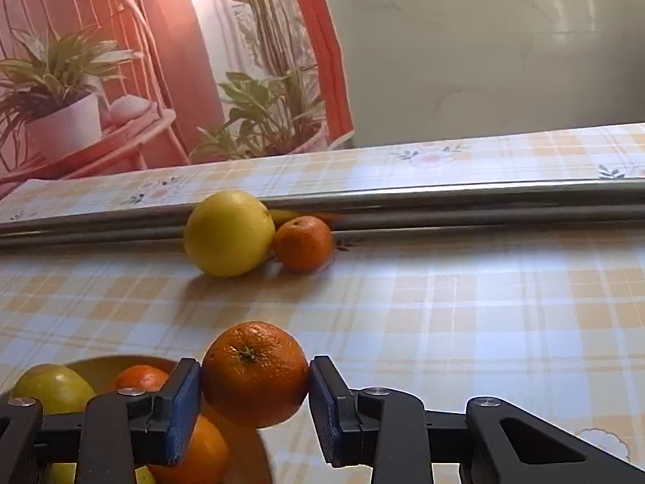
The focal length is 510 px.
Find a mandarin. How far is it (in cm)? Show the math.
Position in the image: (255, 374)
Edge pixels: (255, 320), (255, 429)
Size in the image = 429 - 320 = 109 px
Physical size ≈ 3.1 cm
Depth = focal length * physical size / size in the image = 510 * 3.1 / 109 = 14.5 cm
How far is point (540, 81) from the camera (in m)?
1.176
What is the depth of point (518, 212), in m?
0.289
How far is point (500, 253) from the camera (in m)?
0.285
